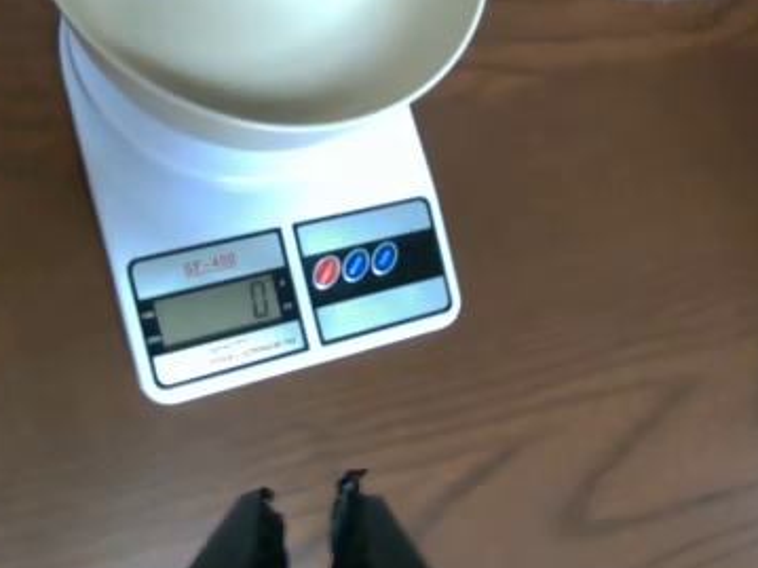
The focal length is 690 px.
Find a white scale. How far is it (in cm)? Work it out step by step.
Location: (277, 248)
Edges: (99, 219), (419, 140)
Size in the image = √((419 − 99)² + (219 − 140)²) = 330 px
True size ≈ 15.1 cm
Depth = focal length × true size ÷ size in the image = 690 × 15.1 ÷ 330 = 31.6 cm
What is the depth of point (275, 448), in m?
0.306
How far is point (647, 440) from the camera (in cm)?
35.7
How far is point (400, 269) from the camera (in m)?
0.318
